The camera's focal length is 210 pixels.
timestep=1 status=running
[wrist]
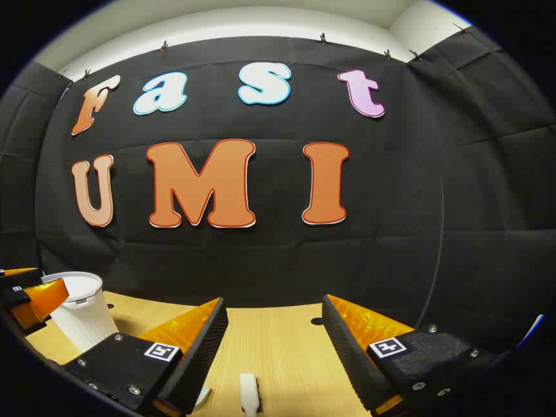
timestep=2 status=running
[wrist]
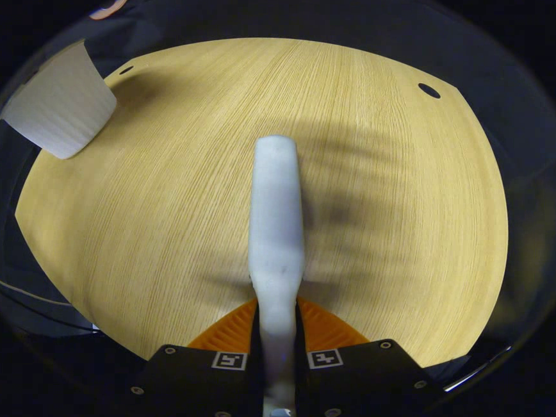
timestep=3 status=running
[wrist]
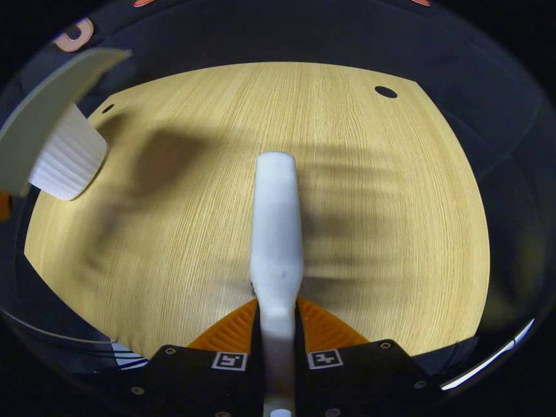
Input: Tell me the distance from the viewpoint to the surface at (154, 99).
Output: 0.330 m
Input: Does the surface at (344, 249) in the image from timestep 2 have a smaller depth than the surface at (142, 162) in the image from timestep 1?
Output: yes
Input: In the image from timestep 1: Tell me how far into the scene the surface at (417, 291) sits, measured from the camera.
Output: 0.644 m
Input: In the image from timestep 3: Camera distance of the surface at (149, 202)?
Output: 0.222 m
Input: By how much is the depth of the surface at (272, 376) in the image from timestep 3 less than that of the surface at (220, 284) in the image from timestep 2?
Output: 0.074 m
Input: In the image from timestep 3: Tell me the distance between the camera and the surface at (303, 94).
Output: 0.282 m
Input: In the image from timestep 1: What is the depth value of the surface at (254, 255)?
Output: 0.599 m
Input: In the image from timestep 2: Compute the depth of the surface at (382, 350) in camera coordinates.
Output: 0.061 m
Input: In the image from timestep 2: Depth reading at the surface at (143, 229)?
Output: 0.166 m
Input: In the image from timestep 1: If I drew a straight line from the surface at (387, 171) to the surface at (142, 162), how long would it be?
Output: 0.823 m
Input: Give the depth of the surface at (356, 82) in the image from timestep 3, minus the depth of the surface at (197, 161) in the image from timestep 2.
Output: 0.110 m
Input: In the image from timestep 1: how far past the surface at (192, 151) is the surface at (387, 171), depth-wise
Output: 0.099 m
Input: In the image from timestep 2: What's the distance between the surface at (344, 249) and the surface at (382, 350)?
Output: 0.101 m
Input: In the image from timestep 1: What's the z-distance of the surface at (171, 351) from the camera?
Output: 0.057 m
